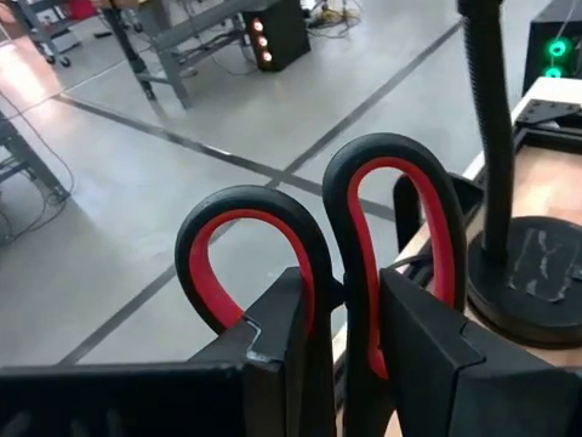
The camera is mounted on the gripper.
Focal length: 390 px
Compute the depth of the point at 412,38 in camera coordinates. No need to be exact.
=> About 3.2 meters
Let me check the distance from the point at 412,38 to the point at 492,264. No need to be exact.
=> About 3.3 meters
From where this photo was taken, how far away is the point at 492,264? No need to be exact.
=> About 0.3 meters
